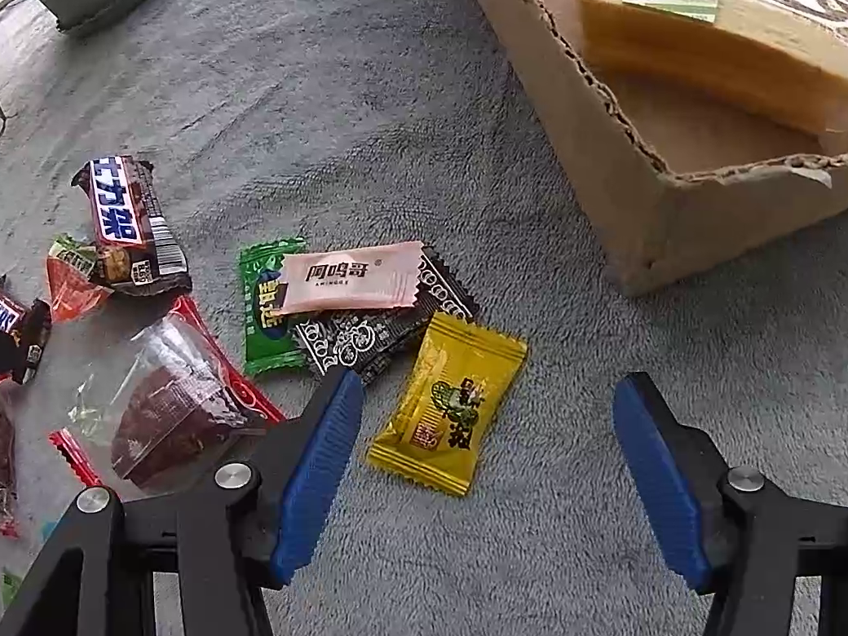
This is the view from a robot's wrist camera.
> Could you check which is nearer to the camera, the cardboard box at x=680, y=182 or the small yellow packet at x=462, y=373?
The cardboard box.
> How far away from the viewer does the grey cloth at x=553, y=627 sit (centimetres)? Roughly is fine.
10 cm.
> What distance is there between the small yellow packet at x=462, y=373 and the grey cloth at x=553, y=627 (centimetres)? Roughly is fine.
8 cm.
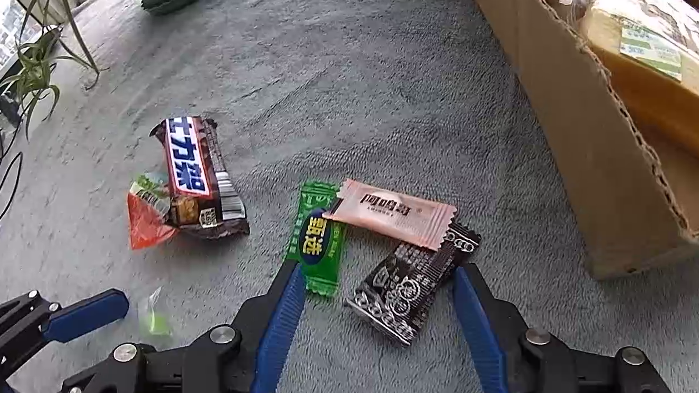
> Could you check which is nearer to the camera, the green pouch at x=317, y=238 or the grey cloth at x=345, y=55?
The green pouch.
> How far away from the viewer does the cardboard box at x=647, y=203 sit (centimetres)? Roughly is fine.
6 cm.
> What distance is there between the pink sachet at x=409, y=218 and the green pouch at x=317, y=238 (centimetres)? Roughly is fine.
4 cm.
